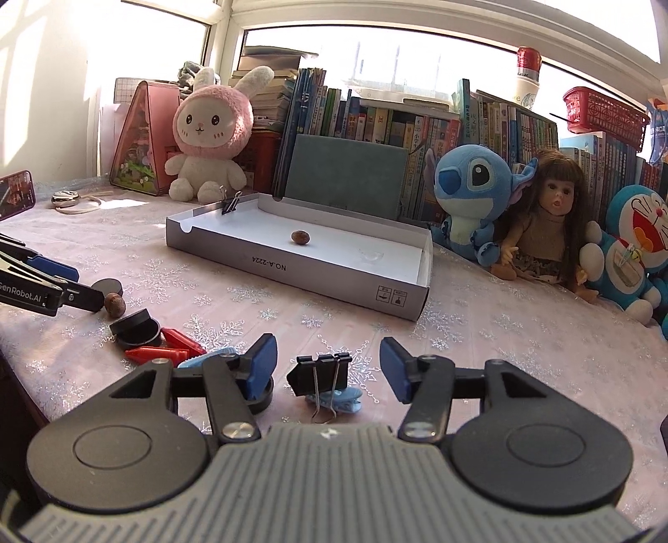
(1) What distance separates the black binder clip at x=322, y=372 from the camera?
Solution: 0.142m.
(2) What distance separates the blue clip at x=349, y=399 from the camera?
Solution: 0.166m.
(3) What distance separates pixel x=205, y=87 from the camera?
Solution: 0.493m.
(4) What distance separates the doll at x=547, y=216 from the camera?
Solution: 0.420m.
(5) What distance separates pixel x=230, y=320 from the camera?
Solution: 0.239m.
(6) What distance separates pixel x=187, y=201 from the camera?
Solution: 0.546m.
